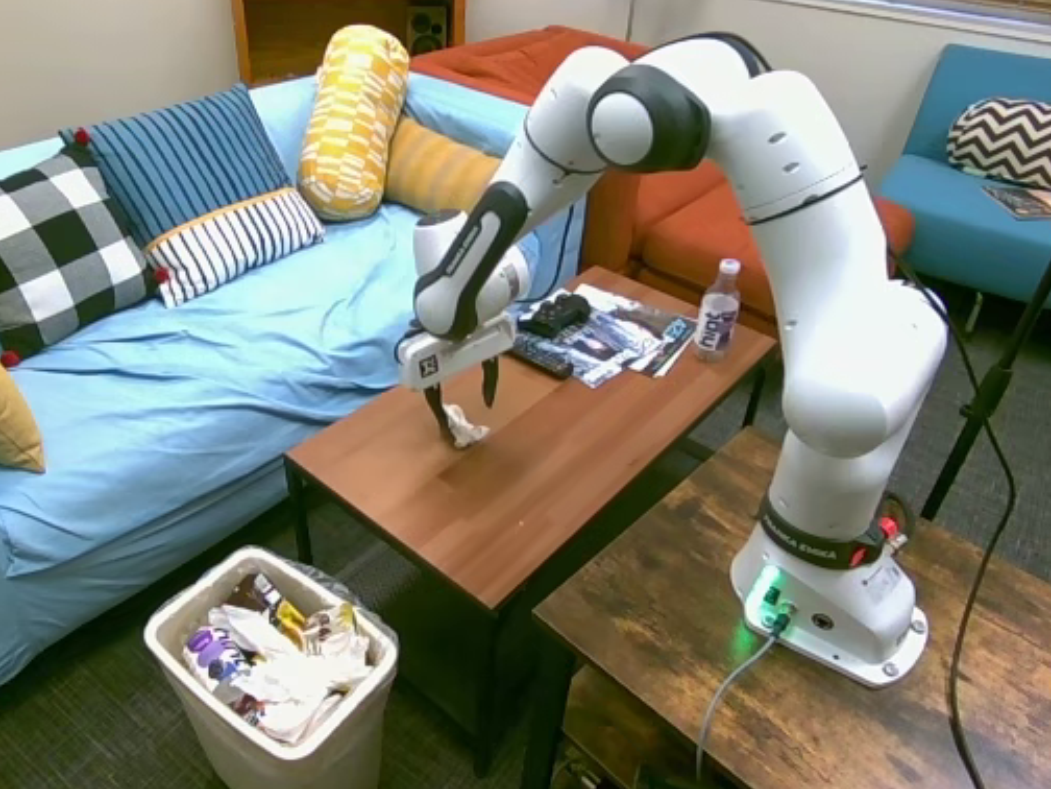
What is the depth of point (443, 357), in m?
1.254
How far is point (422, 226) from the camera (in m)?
1.155
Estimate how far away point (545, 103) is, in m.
0.913
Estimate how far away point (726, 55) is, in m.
0.811
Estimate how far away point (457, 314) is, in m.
1.059
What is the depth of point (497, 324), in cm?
129.1
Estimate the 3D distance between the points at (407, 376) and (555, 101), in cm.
49.0
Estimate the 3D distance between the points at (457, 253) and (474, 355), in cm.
29.4
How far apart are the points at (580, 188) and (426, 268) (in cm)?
29.2
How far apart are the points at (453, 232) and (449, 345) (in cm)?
19.0
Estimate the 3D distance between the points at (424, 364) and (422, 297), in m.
0.183
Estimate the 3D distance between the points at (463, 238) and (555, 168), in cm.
14.5
